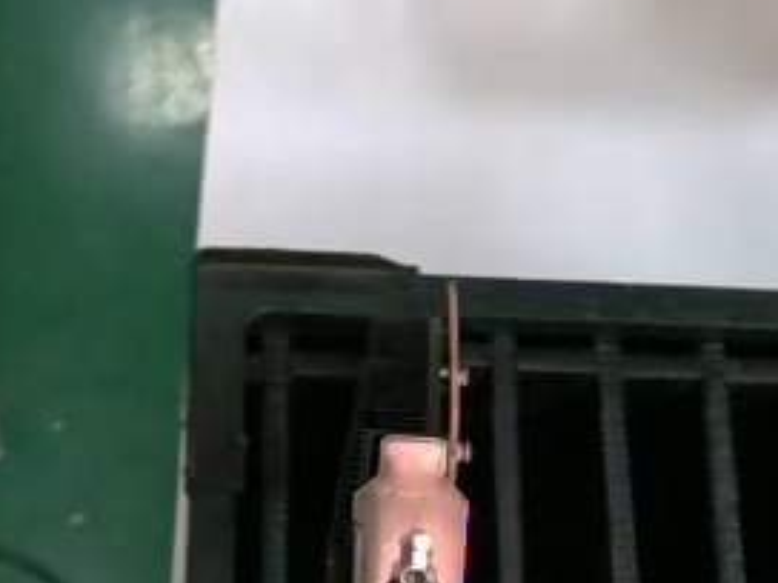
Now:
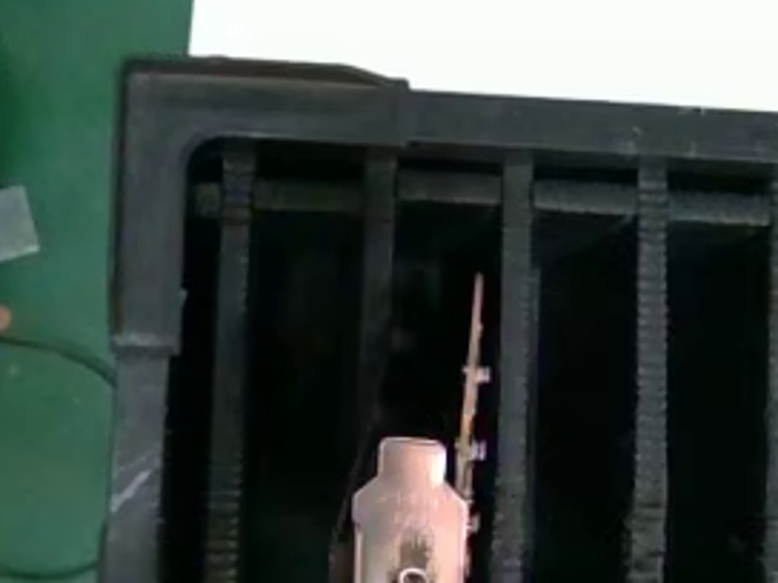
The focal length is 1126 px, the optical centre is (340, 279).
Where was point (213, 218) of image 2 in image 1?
[257, 383]
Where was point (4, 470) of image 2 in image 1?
out of view
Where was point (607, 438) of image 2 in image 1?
[585, 564]
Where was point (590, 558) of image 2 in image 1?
out of view
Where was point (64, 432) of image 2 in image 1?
out of view
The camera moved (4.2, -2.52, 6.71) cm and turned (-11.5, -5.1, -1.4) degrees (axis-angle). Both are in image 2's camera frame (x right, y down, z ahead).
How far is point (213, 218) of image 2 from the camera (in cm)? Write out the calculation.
Match in image 1: (257, 383)
Lens distortion: small
Without the rotation = (257, 383) rotated by (11.5, 5.1, 1.4) degrees = (358, 155)
Disparity in x = 358 - 213 = 145 px
Pixels from centre = 358 - 340 = 18 px
Depth = (focal length * move right - pixels from centre * move ahead) / disparity = (1126 * 4.2 - 18 * 6.71) / 145 = (4729.2 - 120.78) / 145 = 4608.42 / 145 = 31.8 cm
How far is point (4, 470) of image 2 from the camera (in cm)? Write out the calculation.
Match in image 1: out of view, so can't triangulate
Depth by eye ~ 110.0 cm
